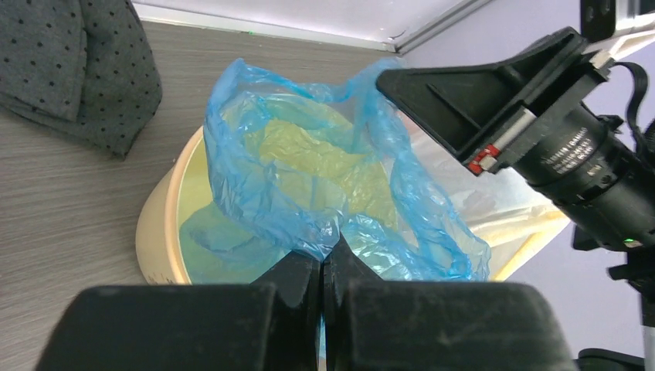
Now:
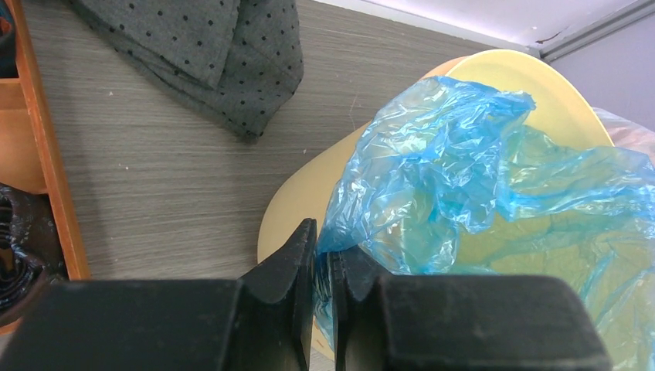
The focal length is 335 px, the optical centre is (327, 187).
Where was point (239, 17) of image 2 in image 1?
[88, 56]
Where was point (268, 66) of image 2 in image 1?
[125, 94]
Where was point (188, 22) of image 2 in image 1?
[36, 66]
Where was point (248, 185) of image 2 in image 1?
[122, 196]
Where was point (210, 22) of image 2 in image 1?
[58, 66]
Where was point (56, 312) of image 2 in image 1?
on the gripper
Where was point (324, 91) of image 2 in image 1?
[188, 105]
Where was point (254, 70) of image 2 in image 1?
[112, 99]
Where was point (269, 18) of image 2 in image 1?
[117, 54]
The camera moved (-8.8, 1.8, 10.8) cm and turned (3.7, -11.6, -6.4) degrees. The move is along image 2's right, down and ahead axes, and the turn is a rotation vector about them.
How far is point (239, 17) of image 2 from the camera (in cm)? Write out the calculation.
Match in image 1: (88, 56)
Lens distortion: small
Without the rotation = (88, 56) rotated by (-3.7, 11.6, 6.4) degrees = (195, 74)
Disparity in y = 74 − 17 = 57 px
Pixels from centre = 74 − 187 = -113 px
Depth = (focal length × move down − pixels from centre × move ahead) ÷ disparity = (335 × 1.8 − (-113) × 10.8) ÷ 57 = (603 − (-1220.4)) ÷ 57 = 1823.4 ÷ 57 = 32.0 cm
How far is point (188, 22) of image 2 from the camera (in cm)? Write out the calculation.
Match in image 1: (36, 66)
Lens distortion: small
Without the rotation = (36, 66) rotated by (-3.7, 11.6, 6.4) degrees = (154, 80)
Disparity in y = 80 − 22 = 58 px
Pixels from centre = 80 − 187 = -107 px
Depth = (focal length × move down − pixels from centre × move ahead) ÷ disparity = (335 × 1.8 − (-107) × 10.8) ÷ 58 = (603 − (-1155.6)) ÷ 58 = 1758.6 ÷ 58 = 30.3 cm
